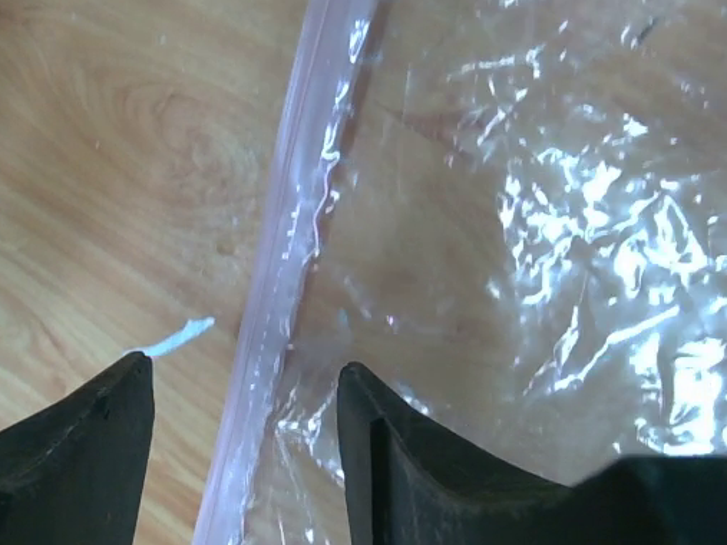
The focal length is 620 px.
- distance the surface at column 664, row 433 and the surface at column 379, row 400
(in centimeters) Round it. Digits only.
= 9
- So is the surface at column 91, row 397 further from the camera than 6.2 cm, would you say?
= yes
- Work out how far the surface at column 528, row 492 is from the camera's viewpoint. (in centimeters) Round it. Digits only.
= 7
